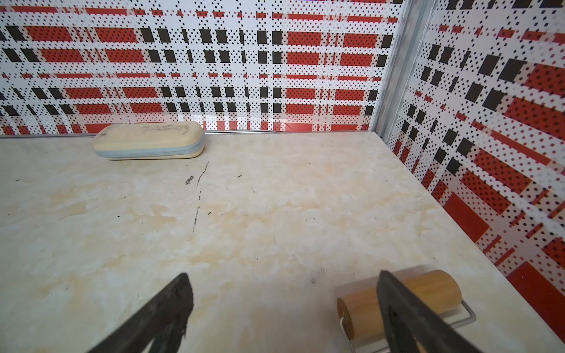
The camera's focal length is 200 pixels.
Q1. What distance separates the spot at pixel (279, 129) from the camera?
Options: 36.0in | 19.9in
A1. 19.9in

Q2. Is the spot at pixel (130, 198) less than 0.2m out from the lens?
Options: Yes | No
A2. No

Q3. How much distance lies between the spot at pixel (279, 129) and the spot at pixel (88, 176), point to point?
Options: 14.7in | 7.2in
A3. 14.7in

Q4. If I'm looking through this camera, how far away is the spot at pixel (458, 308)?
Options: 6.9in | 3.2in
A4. 6.9in

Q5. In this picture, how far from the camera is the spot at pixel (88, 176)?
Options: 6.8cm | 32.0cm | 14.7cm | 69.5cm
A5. 32.0cm

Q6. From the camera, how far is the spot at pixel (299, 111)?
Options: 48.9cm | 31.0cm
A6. 48.9cm

